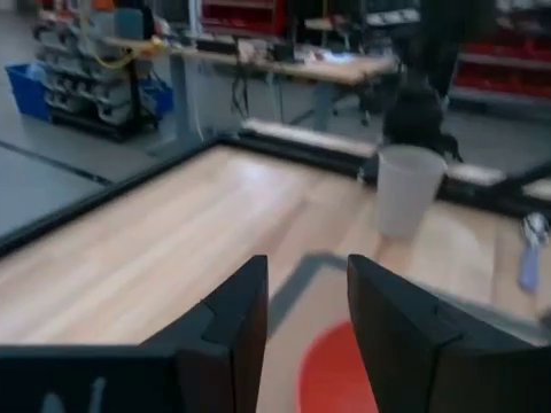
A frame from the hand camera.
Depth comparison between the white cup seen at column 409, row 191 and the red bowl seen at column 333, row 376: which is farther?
white cup
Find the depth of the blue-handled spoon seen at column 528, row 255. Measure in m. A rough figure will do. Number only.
0.5
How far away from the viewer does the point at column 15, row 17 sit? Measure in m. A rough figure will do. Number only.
5.4
